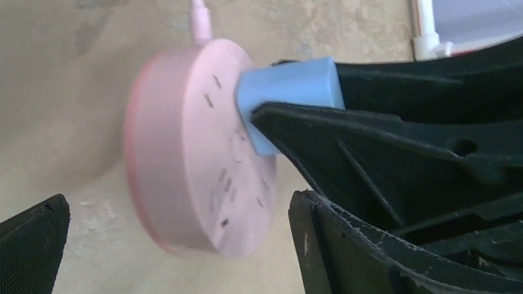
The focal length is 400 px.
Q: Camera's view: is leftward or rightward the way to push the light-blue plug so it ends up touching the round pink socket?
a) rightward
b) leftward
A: b)
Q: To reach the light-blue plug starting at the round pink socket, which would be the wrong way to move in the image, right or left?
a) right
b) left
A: b)
